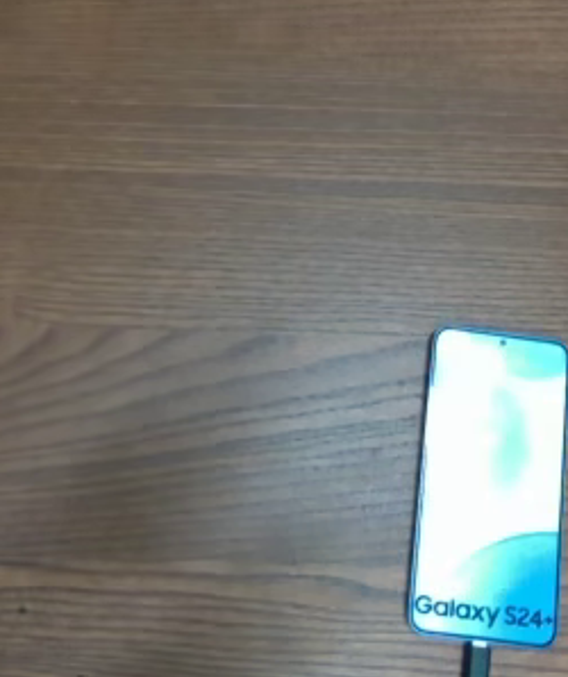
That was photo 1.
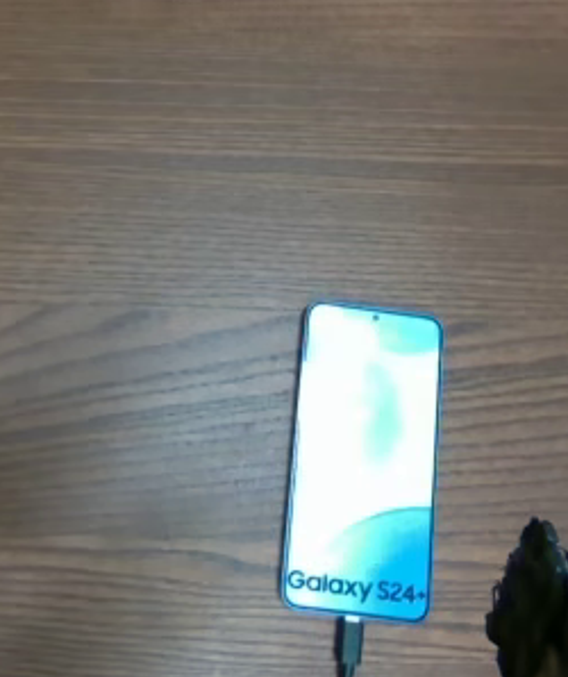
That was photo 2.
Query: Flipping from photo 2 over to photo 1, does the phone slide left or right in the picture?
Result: right
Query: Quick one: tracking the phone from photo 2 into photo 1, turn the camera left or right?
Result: right
